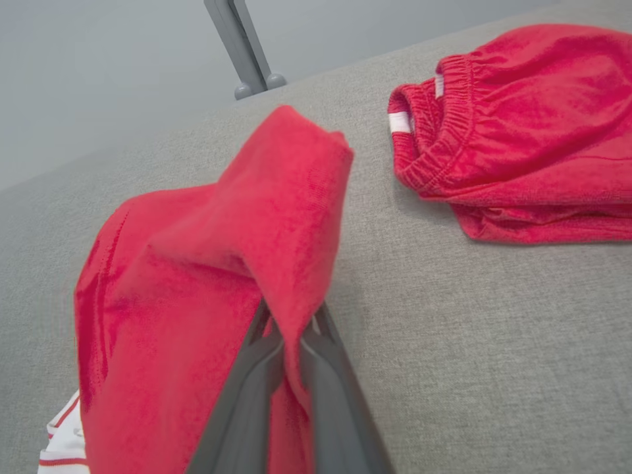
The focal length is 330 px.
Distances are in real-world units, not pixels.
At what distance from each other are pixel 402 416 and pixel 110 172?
0.391m

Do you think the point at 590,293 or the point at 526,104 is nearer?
the point at 590,293

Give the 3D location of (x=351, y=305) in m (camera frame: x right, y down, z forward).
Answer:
(0.020, 0.040, 0.187)

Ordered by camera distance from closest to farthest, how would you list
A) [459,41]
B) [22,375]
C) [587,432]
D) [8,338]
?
[587,432] < [22,375] < [8,338] < [459,41]

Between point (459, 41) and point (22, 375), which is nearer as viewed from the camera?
point (22, 375)

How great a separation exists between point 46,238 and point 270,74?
52.0 cm

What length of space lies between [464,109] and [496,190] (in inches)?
2.20

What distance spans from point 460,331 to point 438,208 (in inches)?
3.09

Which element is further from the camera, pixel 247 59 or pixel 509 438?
pixel 247 59

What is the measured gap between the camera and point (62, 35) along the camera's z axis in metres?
0.581

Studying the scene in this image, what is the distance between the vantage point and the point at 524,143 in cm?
18.1

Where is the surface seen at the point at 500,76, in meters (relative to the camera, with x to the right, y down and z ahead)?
(0.112, -0.098, 0.214)

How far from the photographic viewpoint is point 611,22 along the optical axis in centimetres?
30.2

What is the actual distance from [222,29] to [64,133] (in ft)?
1.542

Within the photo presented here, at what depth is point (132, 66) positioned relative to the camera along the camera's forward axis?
637 mm

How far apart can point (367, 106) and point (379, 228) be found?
0.139 m

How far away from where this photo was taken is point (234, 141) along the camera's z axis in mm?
325

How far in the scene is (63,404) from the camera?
0.640ft

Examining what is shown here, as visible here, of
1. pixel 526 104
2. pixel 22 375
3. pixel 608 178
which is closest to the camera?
pixel 608 178

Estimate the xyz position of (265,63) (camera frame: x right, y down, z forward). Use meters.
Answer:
(-0.101, -0.340, 0.655)

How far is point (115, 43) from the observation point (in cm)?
60.2

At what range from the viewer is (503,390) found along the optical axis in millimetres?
150

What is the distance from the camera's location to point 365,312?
183mm
